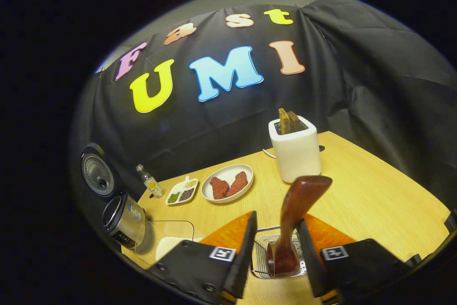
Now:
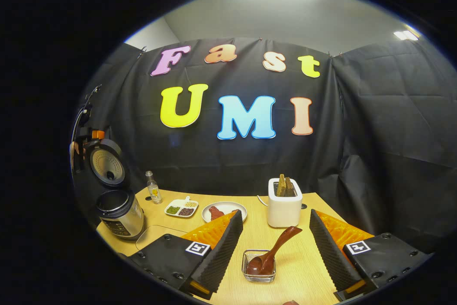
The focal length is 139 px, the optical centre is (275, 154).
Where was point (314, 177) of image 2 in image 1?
[322, 116]
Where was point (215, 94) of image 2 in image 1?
[183, 63]
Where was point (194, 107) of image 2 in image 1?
[165, 82]
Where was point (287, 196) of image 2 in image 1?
[295, 131]
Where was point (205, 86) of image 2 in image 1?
[171, 60]
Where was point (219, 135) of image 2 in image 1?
[200, 98]
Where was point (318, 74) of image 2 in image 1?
[291, 21]
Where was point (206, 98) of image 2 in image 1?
[175, 70]
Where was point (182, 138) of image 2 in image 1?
[164, 118]
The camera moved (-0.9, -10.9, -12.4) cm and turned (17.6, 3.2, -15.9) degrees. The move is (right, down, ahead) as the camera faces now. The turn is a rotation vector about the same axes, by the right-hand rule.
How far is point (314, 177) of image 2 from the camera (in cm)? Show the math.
Match in image 1: (322, 116)
Lens distortion: too large to triangulate
Depth by eye ≈ 103.9 cm
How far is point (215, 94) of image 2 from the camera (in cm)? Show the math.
Match in image 1: (183, 63)
Lens distortion: too large to triangulate
Depth by eye ≈ 76.4 cm
